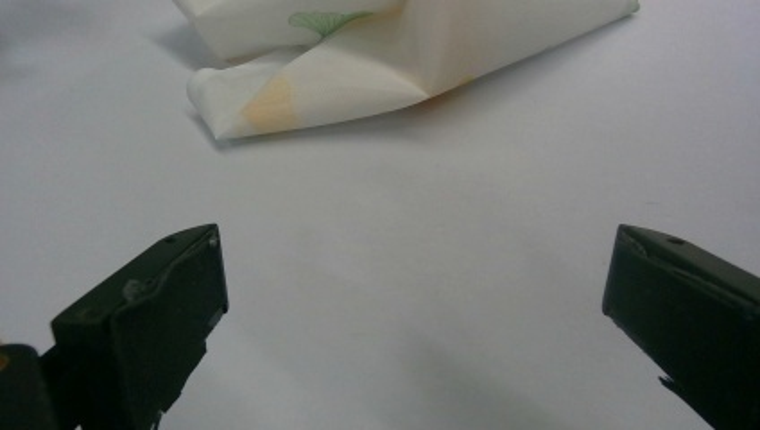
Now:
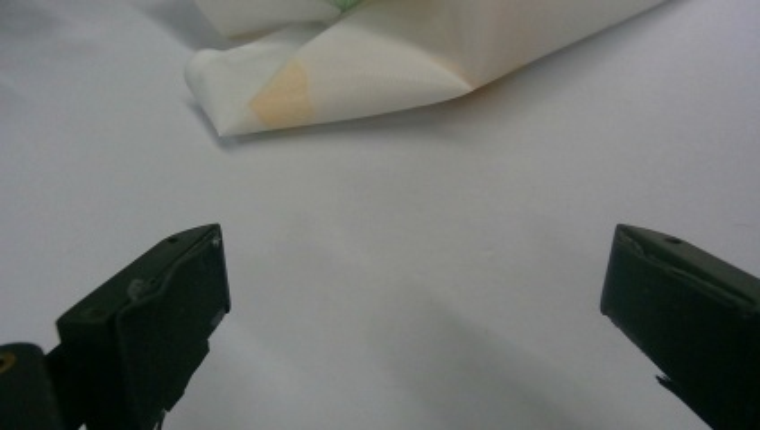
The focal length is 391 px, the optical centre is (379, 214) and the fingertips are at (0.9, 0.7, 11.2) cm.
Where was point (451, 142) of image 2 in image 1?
[417, 145]
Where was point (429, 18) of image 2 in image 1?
[395, 41]
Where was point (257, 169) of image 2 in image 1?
[248, 167]
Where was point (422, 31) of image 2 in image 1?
[388, 51]
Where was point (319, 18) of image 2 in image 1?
[303, 43]
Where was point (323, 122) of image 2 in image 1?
[305, 127]
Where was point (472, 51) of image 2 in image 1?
[427, 65]
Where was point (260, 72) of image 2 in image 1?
[251, 86]
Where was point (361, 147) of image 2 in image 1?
[338, 149]
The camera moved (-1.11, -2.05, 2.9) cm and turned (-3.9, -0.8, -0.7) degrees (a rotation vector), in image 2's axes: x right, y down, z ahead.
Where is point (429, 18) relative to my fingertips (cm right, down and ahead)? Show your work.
In image 1: (395, 41)
Lens distortion: small
Corrected for the turn = (395, 41) rotated by (3.9, 0.8, 0.7) degrees = (403, 8)
Shift in x = 403 - 429 = -26 px
Pixels from centre = 403 - 379 = 24 px
Depth = (focal length * move right - pixels from centre * move ahead) / shift = (391 * (-1.11) - 24 * 2.9) / (-26) = (-434.01 - 69.6) / (-26) = -503.61 / (-26) = 19.4 cm
Right of the camera = (x - centre x) * depth / focal length = (429 - 379) * 19.4 / 391 = 2.5 cm
Down from the camera = (y - centre y) * depth / focal length = (18 - 214) * 19.4 / 391 = -9.7 cm
Offset = (right, down, depth) - fingertips = (2.5, -9.7, 19.4) - (0.9, 0.7, 11.2) = (1.6, -10.4, 8.2) cm
Between the fingers? no
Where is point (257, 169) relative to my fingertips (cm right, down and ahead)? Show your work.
In image 1: (248, 167)
Lens distortion: small
Corrected for the turn = (248, 167) rotated by (3.9, 0.8, 0.7) degrees = (253, 138)
Shift in y = 138 - 169 = -31 px
Pixels from centre = 138 - 214 = -76 px
Depth = (focal length * move down - pixels from centre * move ahead) / shift = (391 * (-2.05) - (-76) * 2.9) / (-31) = (-801.55 - (-220.4)) / (-31) = -581.15 / (-31) = 18.7 cm
Right of the camera = (x - centre x) * depth / focal length = (257 - 379) * 18.7 / 391 = -5.8 cm
Down from the camera = (y - centre y) * depth / focal length = (169 - 214) * 18.7 / 391 = -2.2 cm
Offset = (right, down, depth) - fingertips = (-5.8, -2.2, 18.7) - (0.9, 0.7, 11.2) = (-6.7, -2.9, 7.5) cm
Between the fingers? no
